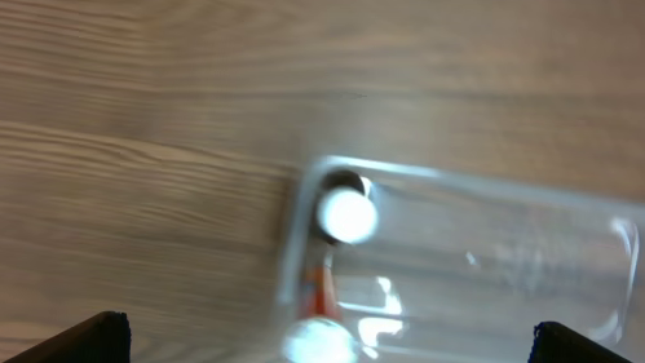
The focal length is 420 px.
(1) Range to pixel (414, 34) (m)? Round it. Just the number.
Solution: 0.35
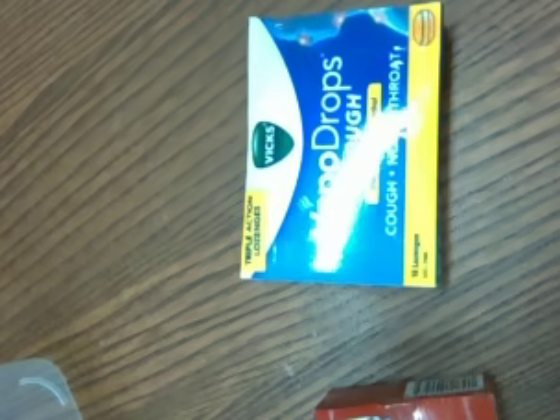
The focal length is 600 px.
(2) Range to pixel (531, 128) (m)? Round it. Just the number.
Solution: 0.25
